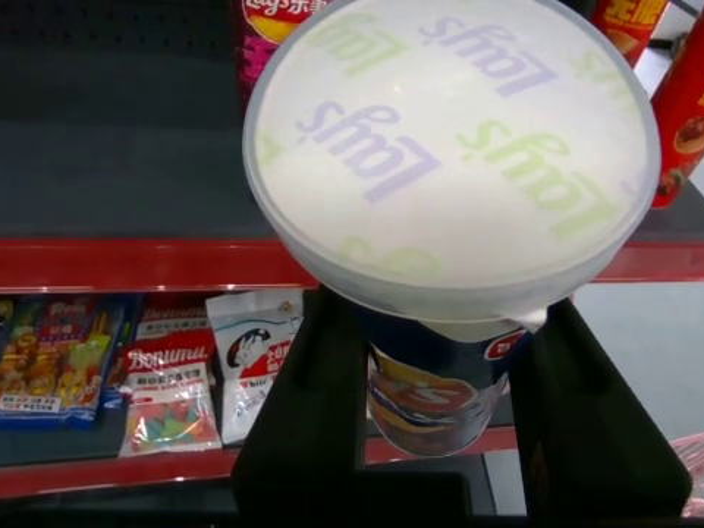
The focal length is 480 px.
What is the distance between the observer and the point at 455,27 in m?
0.08

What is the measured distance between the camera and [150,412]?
26.97 inches

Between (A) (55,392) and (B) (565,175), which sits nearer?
(B) (565,175)

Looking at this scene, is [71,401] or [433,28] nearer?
[433,28]

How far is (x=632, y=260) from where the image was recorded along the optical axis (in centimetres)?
41.9

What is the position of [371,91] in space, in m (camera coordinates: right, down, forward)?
(0.003, -0.027, 0.076)

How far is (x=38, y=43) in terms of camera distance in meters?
0.54

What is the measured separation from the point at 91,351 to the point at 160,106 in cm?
41.0

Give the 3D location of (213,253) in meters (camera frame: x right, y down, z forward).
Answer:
(-0.100, -0.008, 0.360)

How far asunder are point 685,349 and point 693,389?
0.14 meters

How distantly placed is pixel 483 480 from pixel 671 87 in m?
0.91

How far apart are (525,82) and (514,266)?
32 mm

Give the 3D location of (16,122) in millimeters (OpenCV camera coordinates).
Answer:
(-290, -123, 447)

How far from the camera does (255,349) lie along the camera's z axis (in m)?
0.72

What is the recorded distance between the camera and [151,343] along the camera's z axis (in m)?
0.73

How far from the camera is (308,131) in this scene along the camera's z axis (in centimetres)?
7.5

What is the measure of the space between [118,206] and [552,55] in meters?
0.36

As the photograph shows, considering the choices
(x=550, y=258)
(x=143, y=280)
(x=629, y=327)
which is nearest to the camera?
(x=550, y=258)

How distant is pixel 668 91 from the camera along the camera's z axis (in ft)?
1.23

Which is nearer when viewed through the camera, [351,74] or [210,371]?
[351,74]

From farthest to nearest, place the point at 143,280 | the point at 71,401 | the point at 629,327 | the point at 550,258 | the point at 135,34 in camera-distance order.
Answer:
the point at 629,327
the point at 71,401
the point at 135,34
the point at 143,280
the point at 550,258

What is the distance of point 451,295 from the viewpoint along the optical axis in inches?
2.55

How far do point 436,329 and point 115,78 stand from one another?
0.54 meters
